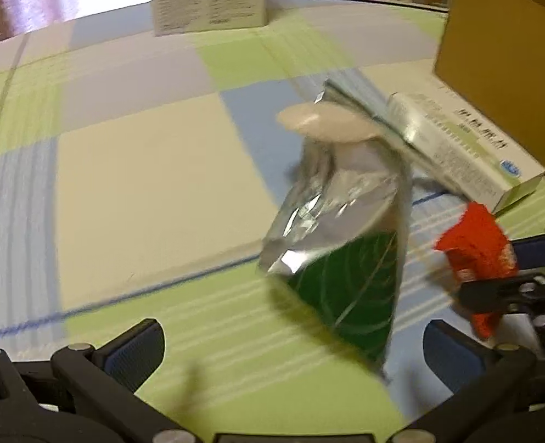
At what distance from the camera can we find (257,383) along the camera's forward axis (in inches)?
7.20

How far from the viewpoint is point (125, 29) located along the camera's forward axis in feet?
1.384

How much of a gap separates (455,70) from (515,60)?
3.00 inches

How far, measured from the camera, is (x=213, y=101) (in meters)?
0.326

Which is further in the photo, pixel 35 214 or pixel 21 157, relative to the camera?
pixel 21 157

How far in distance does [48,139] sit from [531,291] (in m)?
0.340

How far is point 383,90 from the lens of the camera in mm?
350

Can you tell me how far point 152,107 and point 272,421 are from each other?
0.256 m

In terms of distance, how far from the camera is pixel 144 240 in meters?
0.234

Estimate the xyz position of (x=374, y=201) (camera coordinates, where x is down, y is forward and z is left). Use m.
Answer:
(-0.010, 0.200, -0.051)

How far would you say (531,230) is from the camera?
25.0 cm

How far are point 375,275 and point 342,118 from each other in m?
0.094

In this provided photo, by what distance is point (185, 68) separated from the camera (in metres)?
0.360

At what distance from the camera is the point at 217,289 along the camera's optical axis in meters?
0.216

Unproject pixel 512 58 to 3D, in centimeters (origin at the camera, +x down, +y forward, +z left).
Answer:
(-13.6, 27.7, -19.6)

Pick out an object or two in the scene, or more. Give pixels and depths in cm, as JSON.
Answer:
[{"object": "red packet", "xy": [476, 241], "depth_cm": 19.7}, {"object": "silver-and-green foil pouch", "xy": [340, 248], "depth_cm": 18.0}]

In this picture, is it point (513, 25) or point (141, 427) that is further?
point (513, 25)

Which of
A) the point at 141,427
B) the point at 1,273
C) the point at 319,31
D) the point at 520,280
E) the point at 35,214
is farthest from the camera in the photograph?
the point at 319,31
